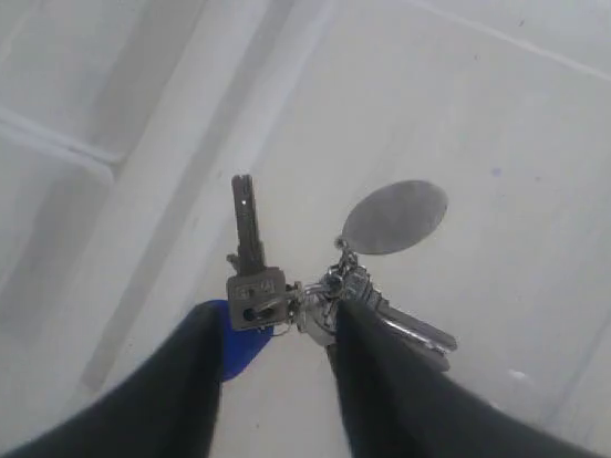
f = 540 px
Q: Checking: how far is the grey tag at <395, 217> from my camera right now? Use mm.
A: 281
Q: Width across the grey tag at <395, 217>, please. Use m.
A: 0.03
